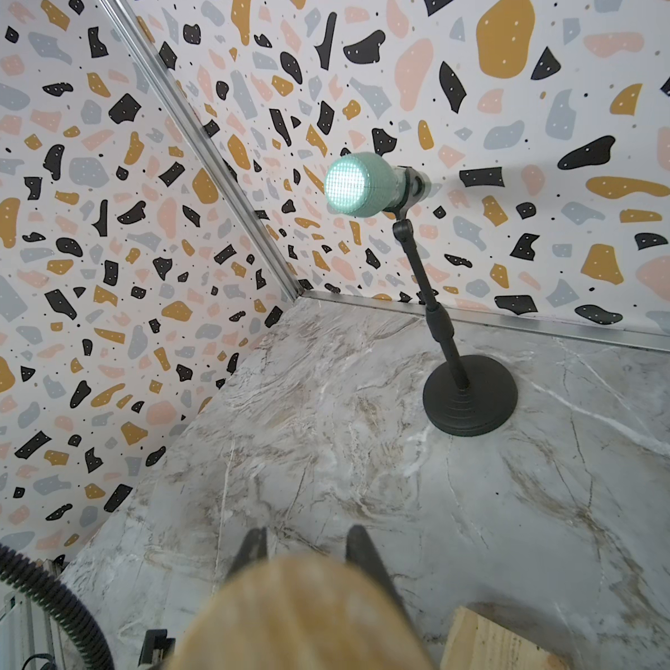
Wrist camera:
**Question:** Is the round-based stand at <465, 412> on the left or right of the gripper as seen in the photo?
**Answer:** Right.

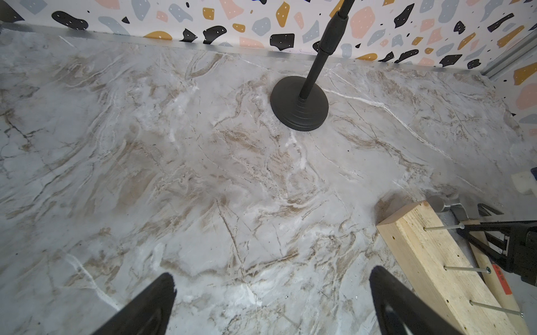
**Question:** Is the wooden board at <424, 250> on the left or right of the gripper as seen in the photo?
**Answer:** Right.

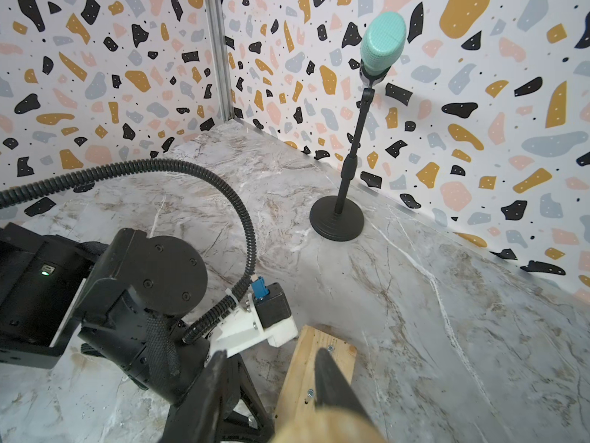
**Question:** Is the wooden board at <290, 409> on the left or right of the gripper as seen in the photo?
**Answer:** Right.

